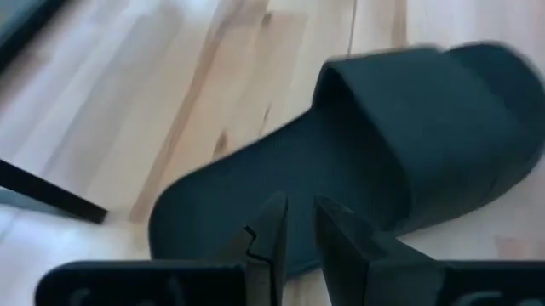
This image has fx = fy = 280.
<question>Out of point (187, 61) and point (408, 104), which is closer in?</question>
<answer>point (408, 104)</answer>
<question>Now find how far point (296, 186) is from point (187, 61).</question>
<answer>6.5in</answer>
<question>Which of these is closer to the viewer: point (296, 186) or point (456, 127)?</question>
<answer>point (456, 127)</answer>
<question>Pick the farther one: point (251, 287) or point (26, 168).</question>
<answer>point (26, 168)</answer>
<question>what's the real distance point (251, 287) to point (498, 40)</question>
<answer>10.7in</answer>
